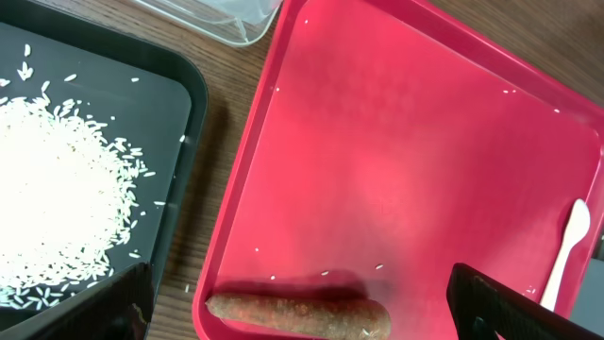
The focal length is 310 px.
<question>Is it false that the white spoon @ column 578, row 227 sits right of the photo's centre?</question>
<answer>No.</answer>
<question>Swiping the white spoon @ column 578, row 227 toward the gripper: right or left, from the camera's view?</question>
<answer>Left.</answer>
